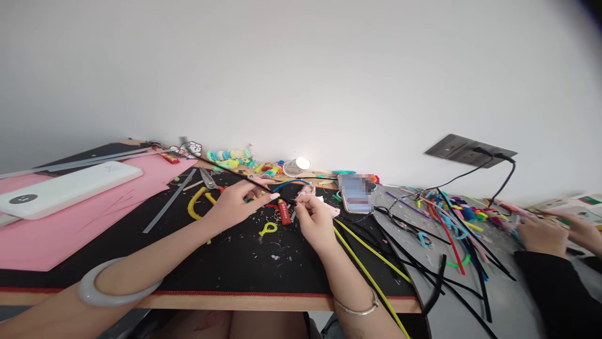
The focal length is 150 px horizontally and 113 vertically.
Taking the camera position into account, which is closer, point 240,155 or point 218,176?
point 218,176

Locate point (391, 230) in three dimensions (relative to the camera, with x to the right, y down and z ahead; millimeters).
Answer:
(230, 205, 377)

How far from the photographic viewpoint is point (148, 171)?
33.7 centimetres

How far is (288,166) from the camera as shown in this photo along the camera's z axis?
42.9cm

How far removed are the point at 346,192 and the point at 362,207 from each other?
6.5 cm

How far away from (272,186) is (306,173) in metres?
0.15

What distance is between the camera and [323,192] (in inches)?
17.32

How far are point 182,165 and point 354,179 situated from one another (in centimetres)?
48.7

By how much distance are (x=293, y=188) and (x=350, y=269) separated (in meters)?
0.25

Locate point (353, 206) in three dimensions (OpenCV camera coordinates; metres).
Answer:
(0.136, 0.127, 0.387)

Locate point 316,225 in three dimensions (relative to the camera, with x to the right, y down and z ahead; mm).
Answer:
(26, 120, 242)

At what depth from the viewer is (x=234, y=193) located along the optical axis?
23.1cm

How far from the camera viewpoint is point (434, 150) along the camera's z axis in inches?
17.40

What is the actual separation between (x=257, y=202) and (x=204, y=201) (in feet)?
0.52

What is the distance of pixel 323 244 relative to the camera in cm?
23.6

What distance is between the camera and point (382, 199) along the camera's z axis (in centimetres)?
48.4

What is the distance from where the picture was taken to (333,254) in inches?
9.11

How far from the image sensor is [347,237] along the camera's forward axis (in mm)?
328

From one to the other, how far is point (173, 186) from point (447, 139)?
0.71m
